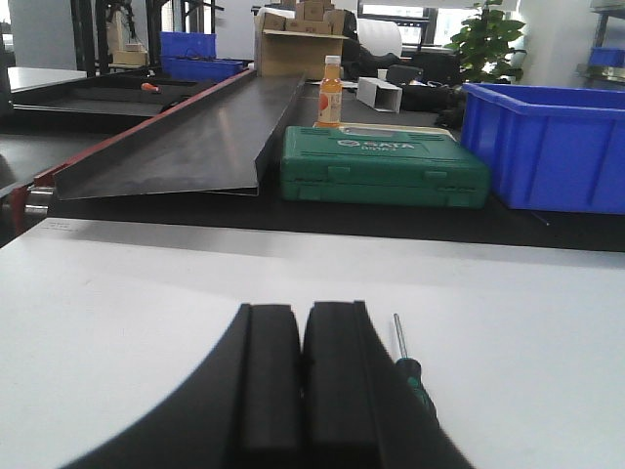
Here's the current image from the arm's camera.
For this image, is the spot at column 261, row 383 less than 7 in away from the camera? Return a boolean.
true

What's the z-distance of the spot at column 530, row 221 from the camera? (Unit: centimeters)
78.9 cm

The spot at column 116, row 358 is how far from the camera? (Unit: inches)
18.1 in

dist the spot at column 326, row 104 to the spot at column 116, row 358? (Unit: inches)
39.5 in

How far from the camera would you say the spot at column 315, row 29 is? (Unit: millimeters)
2682 mm

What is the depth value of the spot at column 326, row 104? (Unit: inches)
52.3 in

